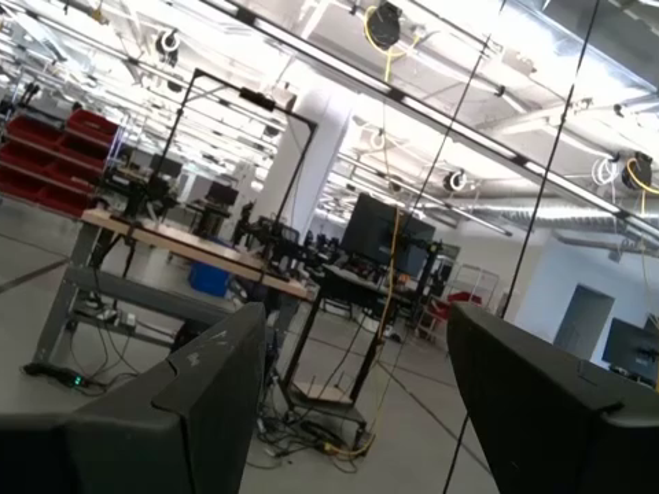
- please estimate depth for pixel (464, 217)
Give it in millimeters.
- 5248 millimeters
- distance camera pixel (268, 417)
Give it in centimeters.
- 261.4 centimeters
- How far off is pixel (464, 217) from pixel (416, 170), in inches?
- 31.2 inches
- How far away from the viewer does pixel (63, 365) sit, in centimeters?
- 219.6 centimeters
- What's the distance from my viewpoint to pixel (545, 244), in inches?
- 197.8 inches
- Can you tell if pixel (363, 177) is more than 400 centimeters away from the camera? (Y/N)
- Y
